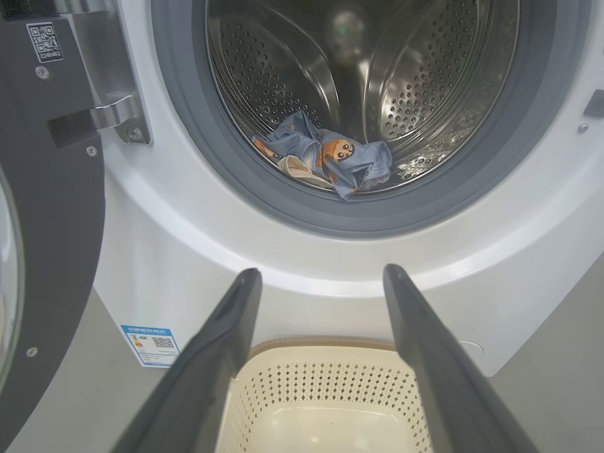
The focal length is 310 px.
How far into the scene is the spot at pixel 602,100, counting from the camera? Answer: Around 22.0 centimetres
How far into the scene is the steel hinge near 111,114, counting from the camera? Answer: Around 22.8 centimetres
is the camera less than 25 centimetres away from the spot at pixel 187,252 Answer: No
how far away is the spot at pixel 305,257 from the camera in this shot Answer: Around 34.3 centimetres
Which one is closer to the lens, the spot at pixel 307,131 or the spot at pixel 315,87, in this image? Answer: The spot at pixel 307,131
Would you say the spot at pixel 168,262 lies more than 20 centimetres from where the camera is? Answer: Yes
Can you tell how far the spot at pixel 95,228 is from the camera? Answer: Around 23.8 centimetres
